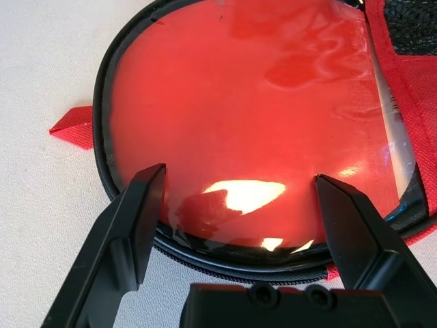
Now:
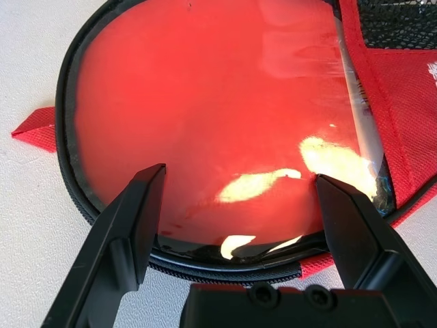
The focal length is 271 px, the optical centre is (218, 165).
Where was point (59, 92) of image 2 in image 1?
[96, 92]
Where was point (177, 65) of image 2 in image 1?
[207, 65]
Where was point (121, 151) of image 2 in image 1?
[153, 148]
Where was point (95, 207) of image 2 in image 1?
hidden
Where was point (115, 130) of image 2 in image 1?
[148, 128]
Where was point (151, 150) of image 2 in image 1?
[183, 147]
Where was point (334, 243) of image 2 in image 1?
on the gripper
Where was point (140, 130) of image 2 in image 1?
[172, 128]
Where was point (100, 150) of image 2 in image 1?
[134, 147]
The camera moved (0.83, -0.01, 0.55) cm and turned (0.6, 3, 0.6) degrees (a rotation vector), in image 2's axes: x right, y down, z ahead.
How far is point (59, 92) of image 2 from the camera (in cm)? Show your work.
Same point in image 1: (96, 92)
Lens distortion: small
With the camera's turn undone = (96, 92) rotated by (-0.6, -3, -0.6) degrees = (78, 95)
Disparity in x = 78 − 59 = 19 px
Pixels from centre = 78 − 218 = -140 px
Depth = (focal length × move right − pixels from centre × move ahead) ÷ disparity = (271 × 0.83 − (-140) × 0.55) ÷ 19 = (224.93 − (-77)) ÷ 19 = 301.93 ÷ 19 = 15.9 cm
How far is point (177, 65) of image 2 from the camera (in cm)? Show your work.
Same point in image 1: (207, 65)
Lens distortion: small
With the camera's turn undone = (207, 65) rotated by (-0.6, -3, -0.6) degrees = (192, 68)
Disparity in x = 192 − 177 = 15 px
Pixels from centre = 192 − 218 = -26 px
Depth = (focal length × move right − pixels from centre × move ahead) ÷ disparity = (271 × 0.83 − (-26) × 0.55) ÷ 15 = (224.93 − (-14.3)) ÷ 15 = 239.23 ÷ 15 = 15.9 cm
